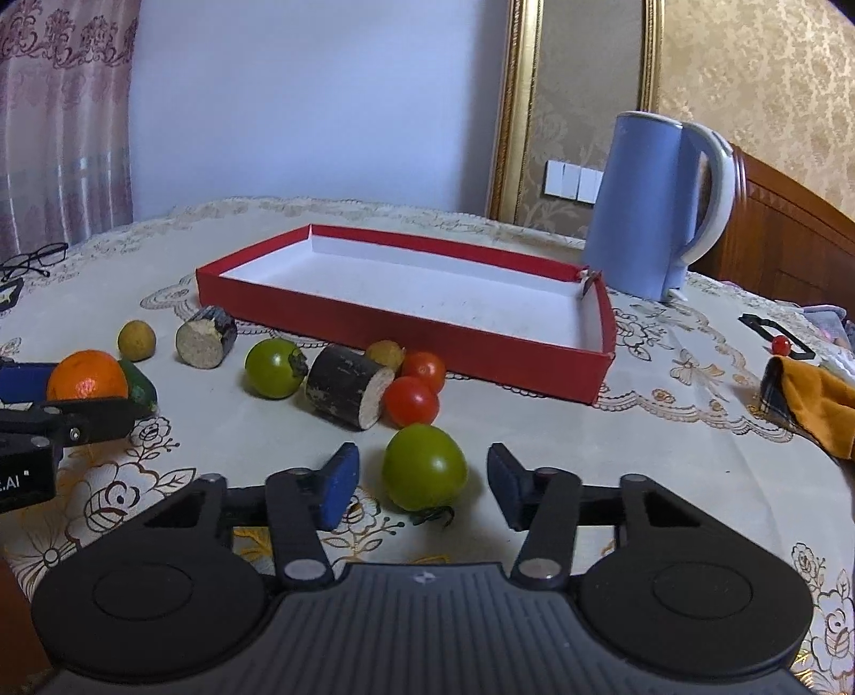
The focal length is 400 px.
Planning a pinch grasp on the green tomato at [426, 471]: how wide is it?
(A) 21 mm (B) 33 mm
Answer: (B)
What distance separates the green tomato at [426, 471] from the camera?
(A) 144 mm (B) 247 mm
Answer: (A)
